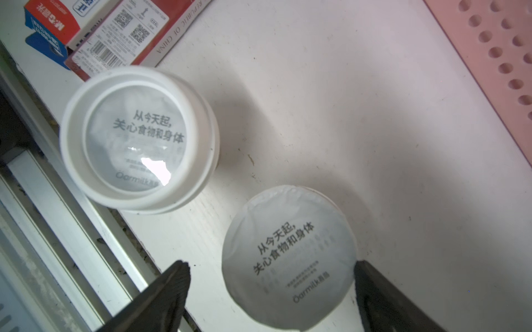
How far to go forward till I'm level with the lidded yogurt cup (millimetres)? Roughly is fine. 31
Checking alignment with the lidded yogurt cup: does the arm go left or right? left
